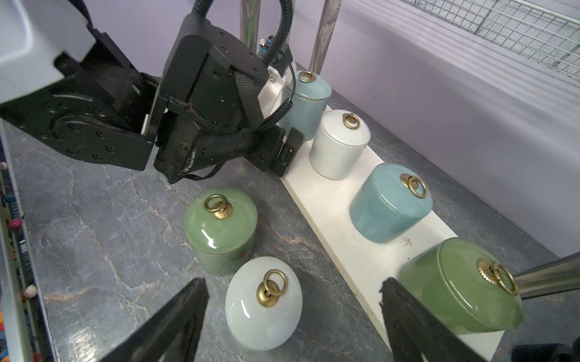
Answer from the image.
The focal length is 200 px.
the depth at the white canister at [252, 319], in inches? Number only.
7.0
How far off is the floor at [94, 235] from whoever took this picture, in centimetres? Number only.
26.8
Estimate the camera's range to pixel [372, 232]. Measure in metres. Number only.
0.262
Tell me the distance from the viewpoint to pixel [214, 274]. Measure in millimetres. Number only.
264
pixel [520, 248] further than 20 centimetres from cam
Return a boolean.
True
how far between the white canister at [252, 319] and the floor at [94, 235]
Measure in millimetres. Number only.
247
